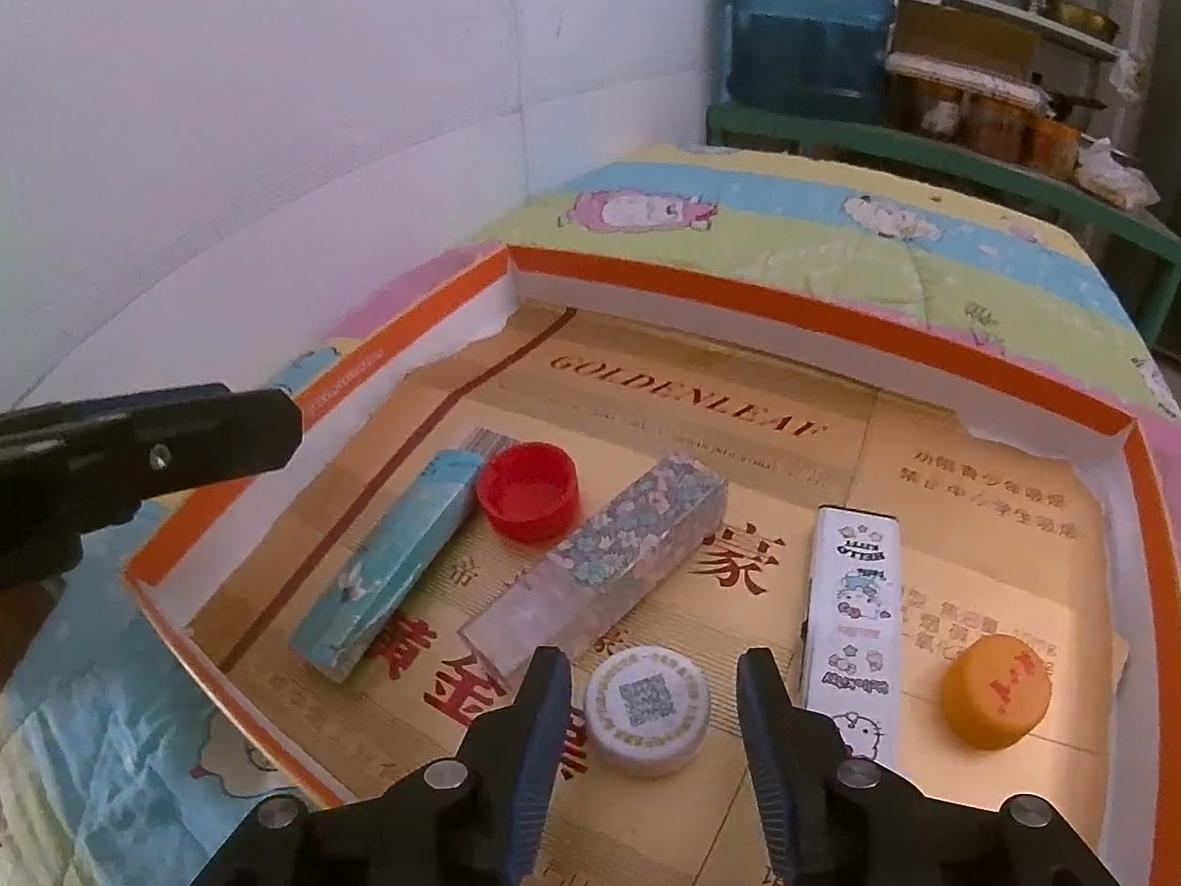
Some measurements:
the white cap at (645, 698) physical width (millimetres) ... 28
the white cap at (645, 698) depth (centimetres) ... 12.7
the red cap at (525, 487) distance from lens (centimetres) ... 17.6
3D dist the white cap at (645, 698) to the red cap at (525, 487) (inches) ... 3.1
